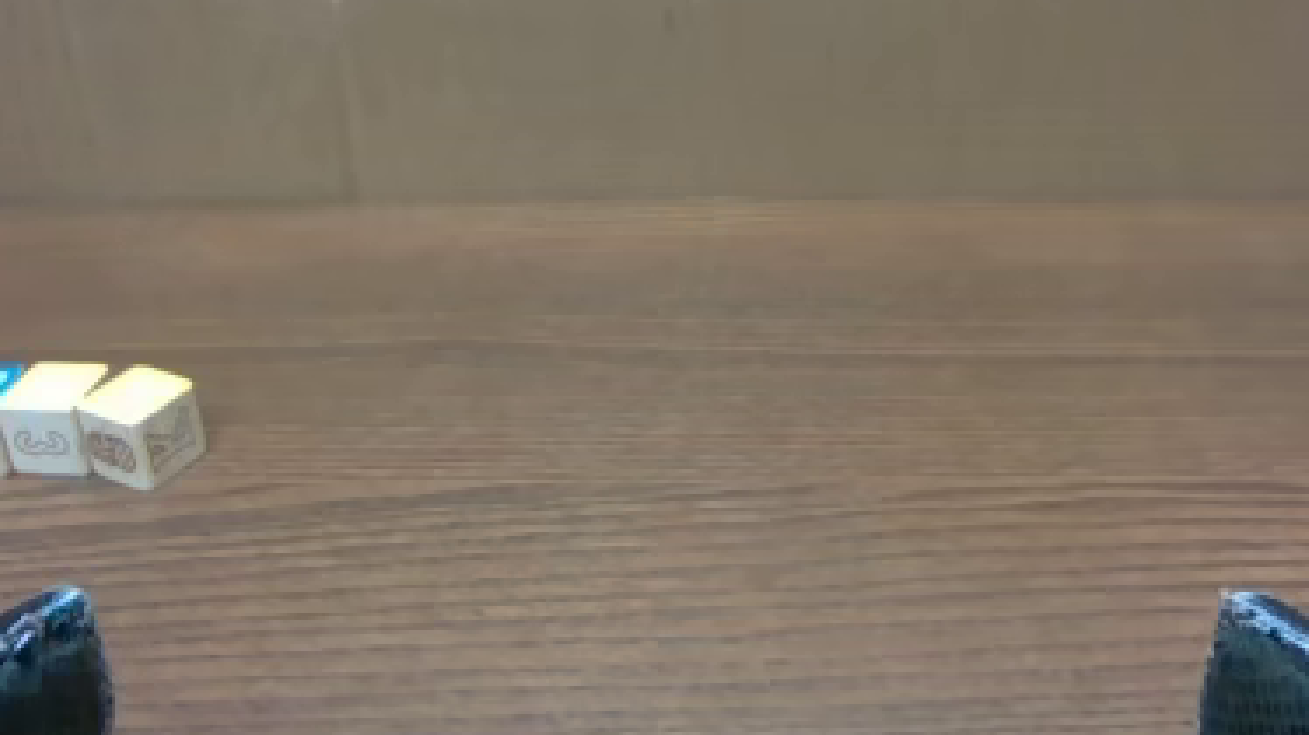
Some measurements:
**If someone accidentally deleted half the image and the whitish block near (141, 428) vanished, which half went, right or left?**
Left.

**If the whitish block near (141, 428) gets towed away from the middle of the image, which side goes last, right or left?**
Right.

